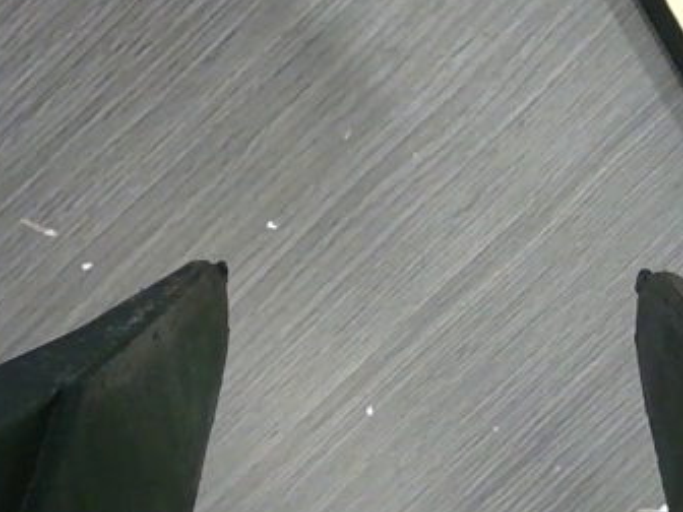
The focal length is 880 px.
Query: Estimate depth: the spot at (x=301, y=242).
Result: about 0.278 m
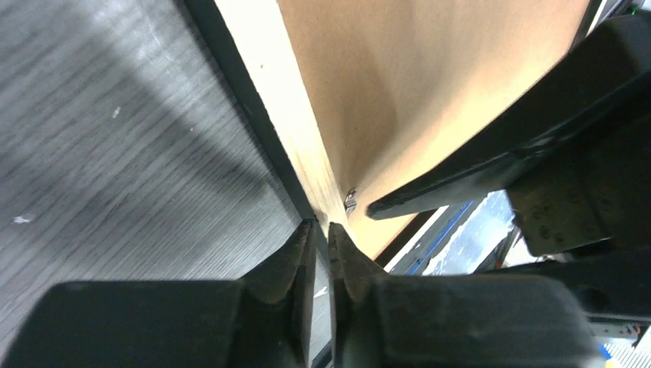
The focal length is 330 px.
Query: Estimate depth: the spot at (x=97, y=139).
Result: about 0.087 m
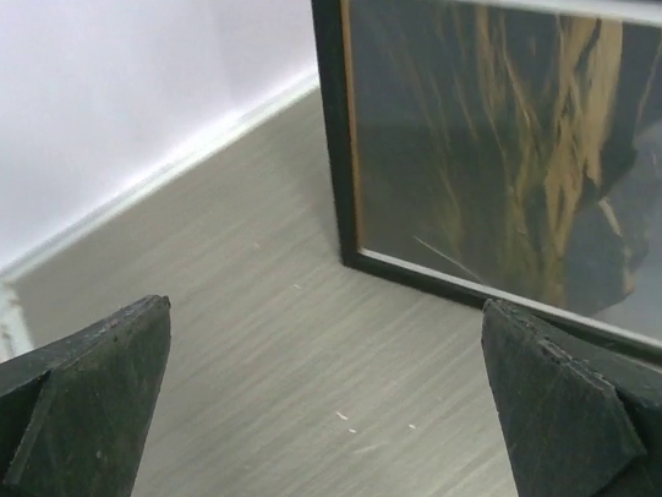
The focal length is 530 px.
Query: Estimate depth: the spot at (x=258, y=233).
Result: about 0.618 m
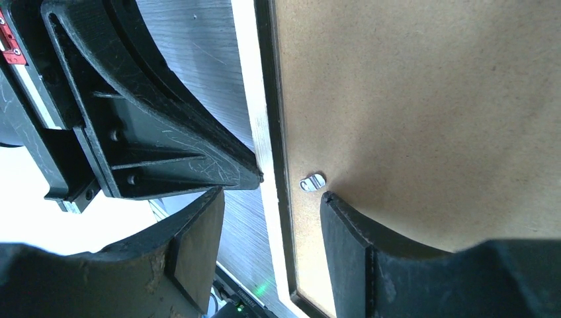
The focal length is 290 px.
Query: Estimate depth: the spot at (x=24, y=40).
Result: about 0.100 m
